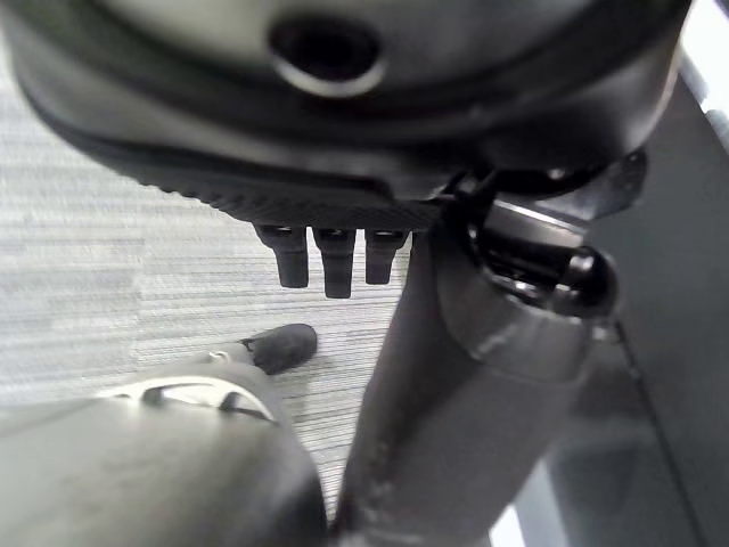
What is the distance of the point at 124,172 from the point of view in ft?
0.21

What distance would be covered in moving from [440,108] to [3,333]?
2.227 feet

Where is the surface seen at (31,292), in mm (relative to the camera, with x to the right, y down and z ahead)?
(-499, 8, 488)

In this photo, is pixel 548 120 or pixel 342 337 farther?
pixel 342 337

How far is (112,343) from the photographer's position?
19.61 inches

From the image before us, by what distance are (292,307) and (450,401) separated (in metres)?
0.54

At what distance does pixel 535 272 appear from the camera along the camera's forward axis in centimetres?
6.5

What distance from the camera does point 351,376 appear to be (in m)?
0.58

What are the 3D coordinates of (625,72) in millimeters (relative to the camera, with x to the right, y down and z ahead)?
(31, -27, 44)

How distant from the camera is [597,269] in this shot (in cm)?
6.2

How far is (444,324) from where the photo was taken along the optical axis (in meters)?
0.07

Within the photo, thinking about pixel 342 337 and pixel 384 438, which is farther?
pixel 342 337

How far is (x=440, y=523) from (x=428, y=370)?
4.2cm

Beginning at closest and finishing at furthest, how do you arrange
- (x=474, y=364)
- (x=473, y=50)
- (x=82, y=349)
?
(x=473, y=50) < (x=474, y=364) < (x=82, y=349)

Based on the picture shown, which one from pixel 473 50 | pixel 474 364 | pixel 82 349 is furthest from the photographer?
pixel 82 349

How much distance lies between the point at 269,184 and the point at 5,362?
2.105 feet

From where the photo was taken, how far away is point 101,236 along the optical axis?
20.86 inches

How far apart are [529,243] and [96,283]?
0.64 metres

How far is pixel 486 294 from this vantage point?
0.197ft

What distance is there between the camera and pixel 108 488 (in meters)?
0.12

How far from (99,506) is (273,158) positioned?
133mm

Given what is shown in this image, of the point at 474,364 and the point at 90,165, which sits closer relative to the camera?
the point at 474,364

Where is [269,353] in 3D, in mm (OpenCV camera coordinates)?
(-149, 90, 463)
